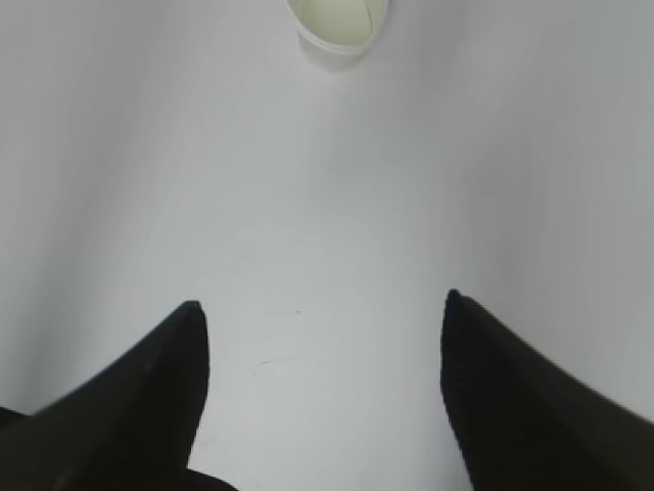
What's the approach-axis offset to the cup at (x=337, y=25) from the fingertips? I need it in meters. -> Measured along the approach axis, the fingertips are short of the cup at (x=337, y=25) by 0.320 meters.
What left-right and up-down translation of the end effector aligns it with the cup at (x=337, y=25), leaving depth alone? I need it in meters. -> Before approaching the cup at (x=337, y=25), the arm must first move 0.017 meters to the right and 0.054 meters up.
